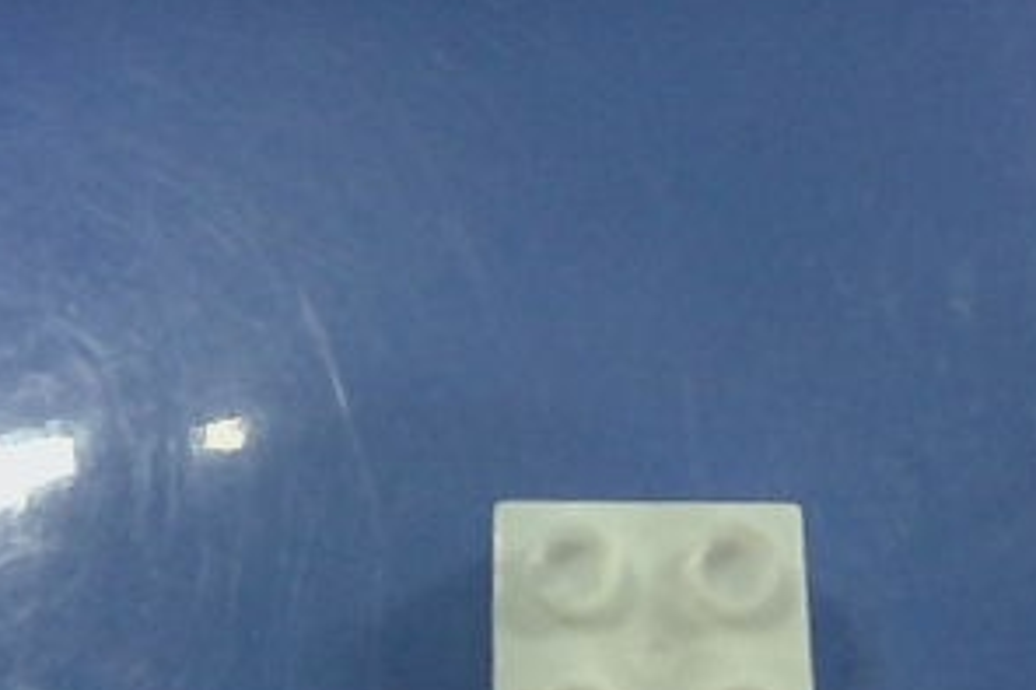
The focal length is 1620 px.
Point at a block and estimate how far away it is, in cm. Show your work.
Pixel: (652, 670)
Opposite edges: (495, 660), (810, 660)
Size in pixels = 810 - 495 = 315 px
Physical size: about 3.1 cm
Distance from the camera = focal length * physical size / size in pixels = 1620 * 3.1 / 315 = 15.9 cm
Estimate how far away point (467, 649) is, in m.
0.18
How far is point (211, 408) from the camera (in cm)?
18.9
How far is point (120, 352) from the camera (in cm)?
19.1
